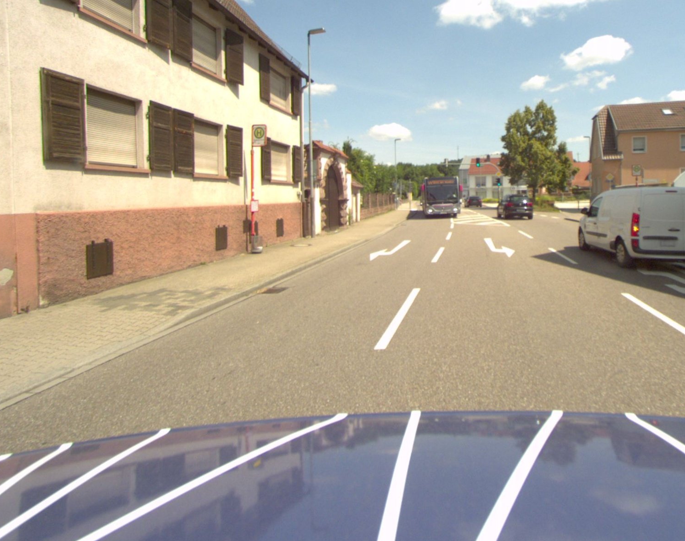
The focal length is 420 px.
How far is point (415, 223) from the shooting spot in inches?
1016

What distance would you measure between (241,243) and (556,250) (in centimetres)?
937

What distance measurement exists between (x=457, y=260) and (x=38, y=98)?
8820 millimetres

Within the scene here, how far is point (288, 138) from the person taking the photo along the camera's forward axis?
1549 cm

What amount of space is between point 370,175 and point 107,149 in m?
25.1

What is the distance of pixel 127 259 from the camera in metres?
8.74

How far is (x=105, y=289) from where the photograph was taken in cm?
833

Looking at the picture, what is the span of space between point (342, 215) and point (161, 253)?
1489cm

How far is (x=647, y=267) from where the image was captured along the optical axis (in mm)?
7079

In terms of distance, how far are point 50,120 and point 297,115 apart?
9.99m

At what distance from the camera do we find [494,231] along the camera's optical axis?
17.9m

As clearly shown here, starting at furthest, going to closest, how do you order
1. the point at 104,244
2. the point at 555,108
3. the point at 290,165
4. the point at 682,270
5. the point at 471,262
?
the point at 555,108, the point at 290,165, the point at 471,262, the point at 104,244, the point at 682,270

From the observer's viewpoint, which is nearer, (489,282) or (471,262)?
(489,282)

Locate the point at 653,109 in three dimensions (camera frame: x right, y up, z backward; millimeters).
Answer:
(26976, 13591, -30418)

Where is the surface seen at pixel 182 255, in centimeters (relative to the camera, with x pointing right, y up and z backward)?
(-342, 43, -1023)

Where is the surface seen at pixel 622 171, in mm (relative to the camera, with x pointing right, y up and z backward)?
(23373, 8020, -30467)

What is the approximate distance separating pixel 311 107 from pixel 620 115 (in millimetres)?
30328

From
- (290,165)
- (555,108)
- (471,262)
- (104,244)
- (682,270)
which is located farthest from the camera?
(555,108)

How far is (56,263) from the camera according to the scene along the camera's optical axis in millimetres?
7412

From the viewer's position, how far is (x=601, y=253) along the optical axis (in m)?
9.83

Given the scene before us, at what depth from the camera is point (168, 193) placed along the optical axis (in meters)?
9.72

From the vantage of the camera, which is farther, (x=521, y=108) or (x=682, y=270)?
(x=521, y=108)
